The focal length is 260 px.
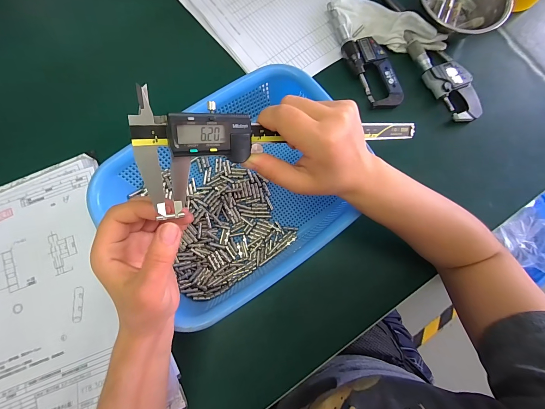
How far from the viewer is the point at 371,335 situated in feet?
1.369

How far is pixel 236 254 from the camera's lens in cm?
33.3

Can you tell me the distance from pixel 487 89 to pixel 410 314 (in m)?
0.856

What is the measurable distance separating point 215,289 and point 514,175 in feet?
1.412

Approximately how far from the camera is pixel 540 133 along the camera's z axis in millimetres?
381

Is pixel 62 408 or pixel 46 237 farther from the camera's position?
pixel 46 237

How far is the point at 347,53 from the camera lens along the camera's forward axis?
385 mm

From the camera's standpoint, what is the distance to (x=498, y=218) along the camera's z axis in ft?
1.176

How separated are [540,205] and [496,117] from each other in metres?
0.646

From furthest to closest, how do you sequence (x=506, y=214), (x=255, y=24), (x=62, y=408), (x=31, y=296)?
(x=255, y=24) > (x=506, y=214) > (x=31, y=296) > (x=62, y=408)

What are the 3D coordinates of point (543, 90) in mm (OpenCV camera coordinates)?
(408, -171, 396)

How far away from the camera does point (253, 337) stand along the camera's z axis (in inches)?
12.87

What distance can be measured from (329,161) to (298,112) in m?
0.043

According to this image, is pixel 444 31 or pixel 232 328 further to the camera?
pixel 444 31

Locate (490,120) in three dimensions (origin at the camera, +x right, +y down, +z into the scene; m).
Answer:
(0.315, -0.121, 0.380)

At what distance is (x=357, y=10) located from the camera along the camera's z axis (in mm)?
402

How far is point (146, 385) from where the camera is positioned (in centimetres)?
22.8

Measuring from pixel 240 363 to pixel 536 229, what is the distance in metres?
0.931

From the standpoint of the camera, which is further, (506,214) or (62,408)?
(506,214)

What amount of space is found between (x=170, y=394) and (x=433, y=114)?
50.1cm

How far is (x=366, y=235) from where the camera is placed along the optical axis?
1.140 feet

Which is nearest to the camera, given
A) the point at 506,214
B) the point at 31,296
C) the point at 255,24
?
the point at 31,296

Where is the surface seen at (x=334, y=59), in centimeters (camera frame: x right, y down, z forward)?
(9.2, -21.8, 39.5)
